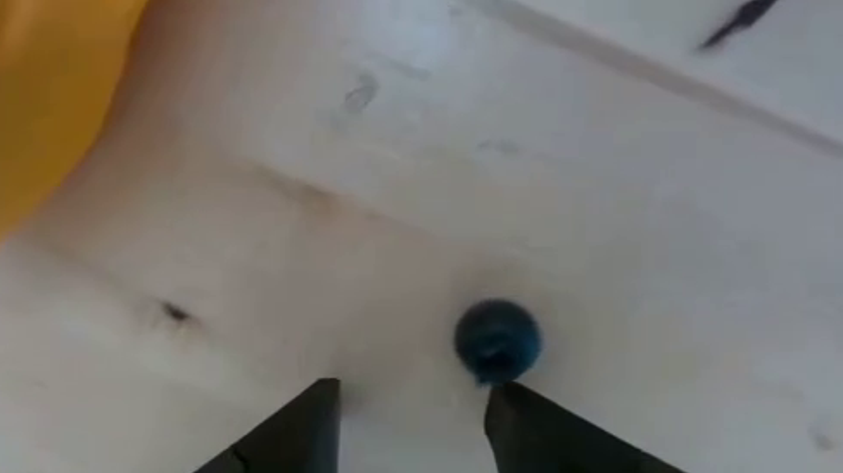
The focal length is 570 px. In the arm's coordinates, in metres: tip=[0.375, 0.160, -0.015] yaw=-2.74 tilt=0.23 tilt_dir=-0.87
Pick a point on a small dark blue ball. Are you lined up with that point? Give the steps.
Small dark blue ball: pixel (496, 339)
Where the gripper would land: (420, 401)
Gap right in the picture ≈ 0.013 m
Gap up in the picture ≈ 0.014 m
Picture right, in the arm's axes = (cos(yaw), sin(yaw)) = (cos(-2.74), sin(-2.74)) = (-0.920, -0.391)
Picture up, in the arm's axes = (-sin(yaw), cos(yaw)) = (0.391, -0.920)
Move = gap right · picture right + gap up · picture up = 0.013 · (-0.920, -0.391) + 0.014 · (0.391, -0.920) = (-0.006, -0.018) m
New position = tip + move = (0.375, 0.160) + (-0.006, -0.018) = (0.369, 0.142) m
Length of the move = √((-0.006)² + (-0.018)²) = 0.019 m
Lined up (within 0.02 m)? 0.019 < 0.02, so yes
